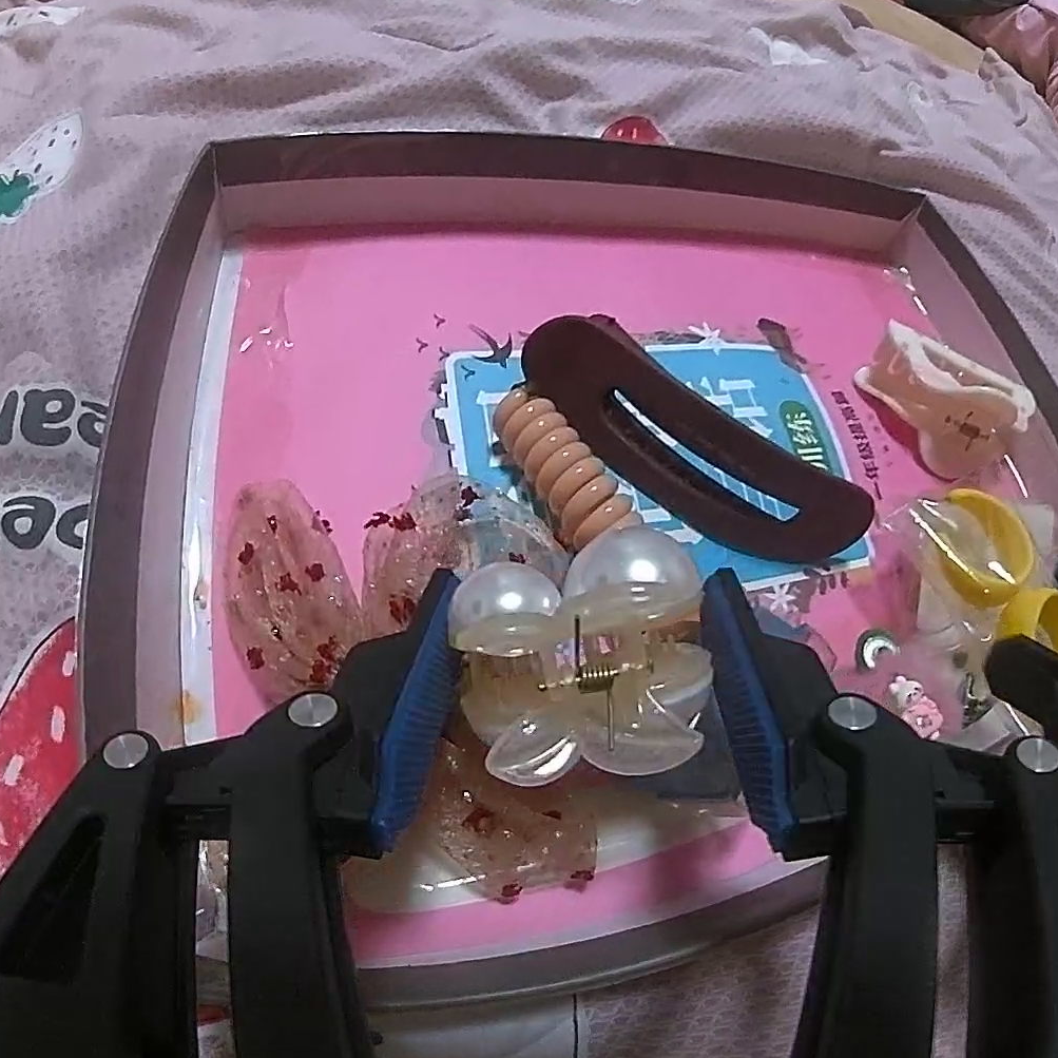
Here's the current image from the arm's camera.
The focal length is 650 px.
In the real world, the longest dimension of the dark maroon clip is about 109 mm.
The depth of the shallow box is 143 mm.
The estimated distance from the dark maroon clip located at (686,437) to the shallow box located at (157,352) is 142 mm.
